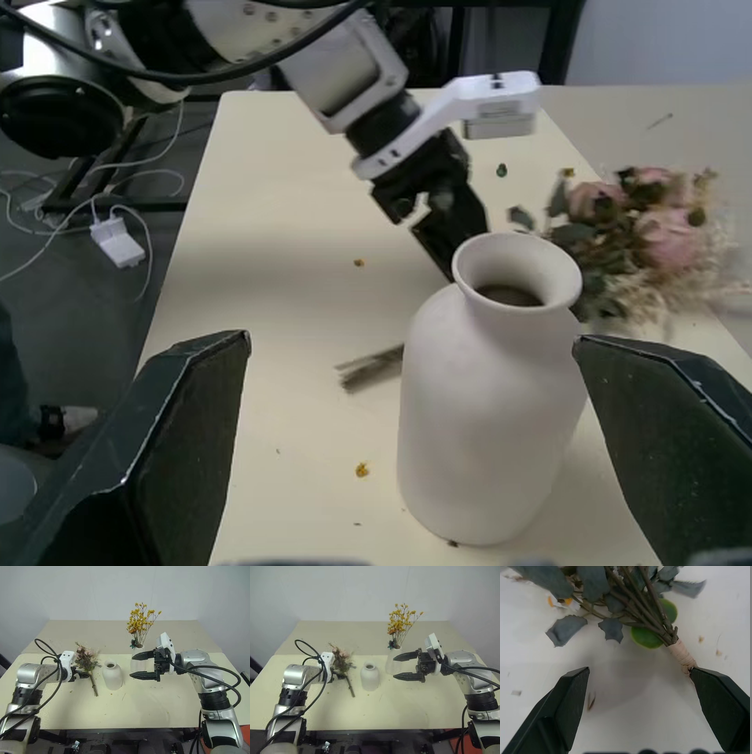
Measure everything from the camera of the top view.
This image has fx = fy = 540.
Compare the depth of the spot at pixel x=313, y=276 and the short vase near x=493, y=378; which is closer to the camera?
short vase near x=493, y=378

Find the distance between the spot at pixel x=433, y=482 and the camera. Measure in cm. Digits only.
24.1

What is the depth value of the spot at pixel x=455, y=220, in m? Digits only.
0.344

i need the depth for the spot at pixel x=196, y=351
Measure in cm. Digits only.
8.0

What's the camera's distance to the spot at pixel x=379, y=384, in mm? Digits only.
335

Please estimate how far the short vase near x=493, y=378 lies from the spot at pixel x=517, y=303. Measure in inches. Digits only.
1.6

